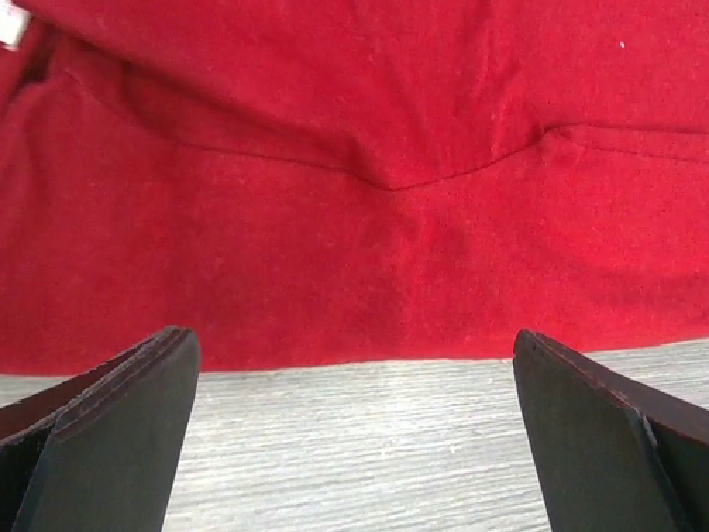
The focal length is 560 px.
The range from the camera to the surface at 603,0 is 0.257 metres.
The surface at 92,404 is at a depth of 0.094 metres.
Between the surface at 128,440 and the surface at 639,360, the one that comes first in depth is the surface at 128,440.
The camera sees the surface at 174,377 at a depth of 0.131 metres.
